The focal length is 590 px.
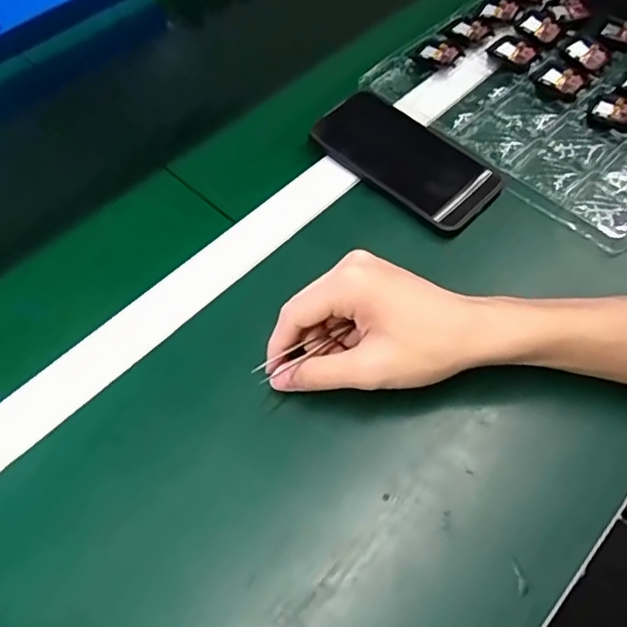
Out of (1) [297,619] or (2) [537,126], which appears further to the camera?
(2) [537,126]

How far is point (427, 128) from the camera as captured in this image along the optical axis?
0.51 metres

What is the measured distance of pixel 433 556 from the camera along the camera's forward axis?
0.34 m

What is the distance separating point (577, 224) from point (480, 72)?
0.642 feet

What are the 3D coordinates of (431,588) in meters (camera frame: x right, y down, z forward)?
(0.069, 0.158, 0.335)

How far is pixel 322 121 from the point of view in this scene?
511mm

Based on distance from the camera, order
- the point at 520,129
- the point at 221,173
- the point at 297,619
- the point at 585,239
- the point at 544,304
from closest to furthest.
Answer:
the point at 297,619
the point at 544,304
the point at 585,239
the point at 520,129
the point at 221,173

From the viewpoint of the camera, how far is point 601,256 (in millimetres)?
450

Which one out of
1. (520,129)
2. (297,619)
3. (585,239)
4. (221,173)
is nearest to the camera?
(297,619)

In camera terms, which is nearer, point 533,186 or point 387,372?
point 387,372

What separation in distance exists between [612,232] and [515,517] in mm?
244

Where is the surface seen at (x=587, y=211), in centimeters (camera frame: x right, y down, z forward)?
(22.2, -8.2, 46.1)

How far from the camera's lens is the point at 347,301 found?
355 mm

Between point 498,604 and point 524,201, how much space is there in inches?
12.03

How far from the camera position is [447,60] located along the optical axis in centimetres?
55.5

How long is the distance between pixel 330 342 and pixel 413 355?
68 millimetres

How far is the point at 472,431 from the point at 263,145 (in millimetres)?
407

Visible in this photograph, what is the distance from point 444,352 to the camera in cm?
35.3

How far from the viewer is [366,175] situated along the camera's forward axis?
19.09 inches

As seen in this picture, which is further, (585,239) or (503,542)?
(585,239)

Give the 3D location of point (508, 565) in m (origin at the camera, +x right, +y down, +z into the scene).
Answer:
(0.114, 0.147, 0.337)

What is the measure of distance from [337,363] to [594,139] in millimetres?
327

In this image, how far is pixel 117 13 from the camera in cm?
74.7
